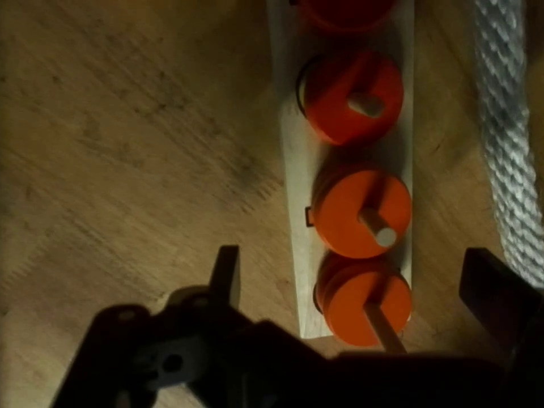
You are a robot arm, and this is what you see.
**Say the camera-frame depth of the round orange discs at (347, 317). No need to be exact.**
0.16 m

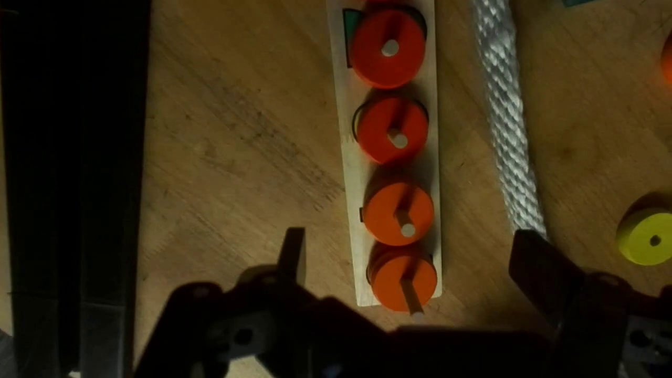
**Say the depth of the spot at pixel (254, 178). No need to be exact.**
0.22 m

